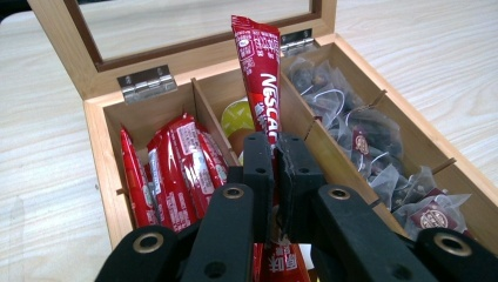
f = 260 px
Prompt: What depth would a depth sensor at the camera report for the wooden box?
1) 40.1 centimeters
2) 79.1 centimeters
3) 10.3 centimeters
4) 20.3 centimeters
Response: 4)

